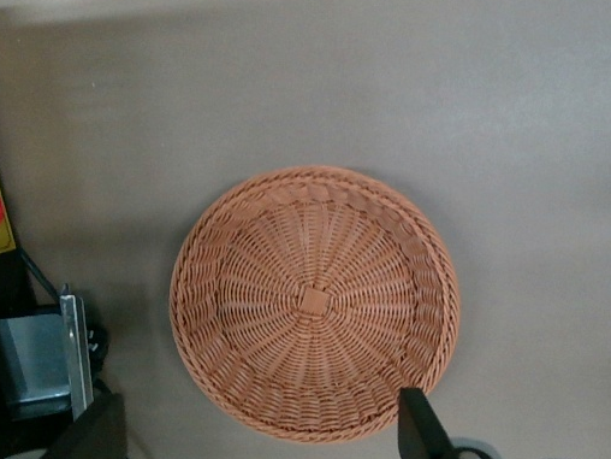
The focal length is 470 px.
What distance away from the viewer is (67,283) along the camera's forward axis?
53.7 cm

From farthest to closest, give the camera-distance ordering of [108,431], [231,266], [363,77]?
[231,266] > [363,77] > [108,431]

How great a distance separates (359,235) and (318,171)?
0.091 m

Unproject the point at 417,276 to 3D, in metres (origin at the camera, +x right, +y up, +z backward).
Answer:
(0.119, -0.049, -0.486)

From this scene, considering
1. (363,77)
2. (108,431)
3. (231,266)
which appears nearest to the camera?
(108,431)

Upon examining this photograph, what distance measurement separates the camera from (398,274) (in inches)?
19.54

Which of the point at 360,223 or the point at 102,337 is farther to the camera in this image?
the point at 102,337

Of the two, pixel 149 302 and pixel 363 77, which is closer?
pixel 363 77

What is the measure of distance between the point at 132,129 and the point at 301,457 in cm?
42.5

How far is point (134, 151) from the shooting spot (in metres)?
0.513

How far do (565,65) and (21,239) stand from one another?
0.617 meters

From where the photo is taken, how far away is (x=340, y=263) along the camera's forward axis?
0.501m

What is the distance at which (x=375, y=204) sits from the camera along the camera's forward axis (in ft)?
1.492

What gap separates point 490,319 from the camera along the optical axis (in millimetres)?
509

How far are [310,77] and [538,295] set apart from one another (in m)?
0.340

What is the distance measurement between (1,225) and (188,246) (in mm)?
214

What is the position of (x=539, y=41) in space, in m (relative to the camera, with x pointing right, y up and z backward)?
(0.235, 0.188, -0.458)

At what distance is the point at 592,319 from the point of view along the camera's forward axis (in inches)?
19.63

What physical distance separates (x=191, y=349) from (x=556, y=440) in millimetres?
431

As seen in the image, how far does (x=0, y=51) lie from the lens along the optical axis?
509 millimetres

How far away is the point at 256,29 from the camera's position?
48.2 centimetres

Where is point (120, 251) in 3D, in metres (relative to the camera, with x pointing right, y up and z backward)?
(-0.207, -0.025, -0.533)
